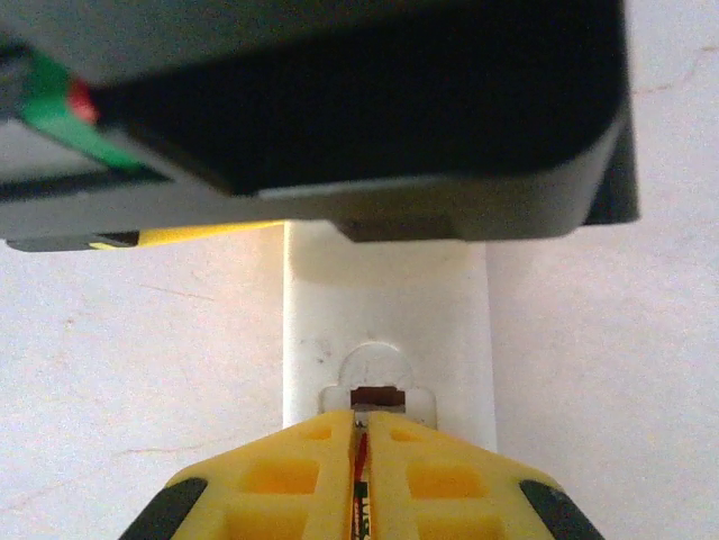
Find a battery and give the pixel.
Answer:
[362,483]

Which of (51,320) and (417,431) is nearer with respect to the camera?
(417,431)

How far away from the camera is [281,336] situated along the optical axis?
0.394 ft

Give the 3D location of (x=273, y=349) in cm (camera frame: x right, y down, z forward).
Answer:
(-2.3, 2.2, 12.0)

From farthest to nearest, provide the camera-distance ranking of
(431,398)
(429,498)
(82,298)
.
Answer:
(82,298) → (431,398) → (429,498)

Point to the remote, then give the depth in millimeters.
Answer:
(388, 315), 96 millimeters

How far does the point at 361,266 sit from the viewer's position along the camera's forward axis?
9.9cm

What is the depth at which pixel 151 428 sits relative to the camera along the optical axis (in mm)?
126

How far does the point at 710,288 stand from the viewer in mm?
99

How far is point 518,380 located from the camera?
0.105m

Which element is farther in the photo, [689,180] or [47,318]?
[47,318]

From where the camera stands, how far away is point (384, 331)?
0.095 metres

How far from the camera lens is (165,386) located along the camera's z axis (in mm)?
126

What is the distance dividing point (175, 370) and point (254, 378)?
25 mm

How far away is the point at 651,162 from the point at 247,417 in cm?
12.1

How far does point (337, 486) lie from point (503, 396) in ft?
0.192

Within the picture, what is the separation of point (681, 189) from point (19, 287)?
0.193 meters

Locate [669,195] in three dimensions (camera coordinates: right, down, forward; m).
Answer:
(0.074, -0.018, 0.103)

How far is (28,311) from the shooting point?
0.141 metres
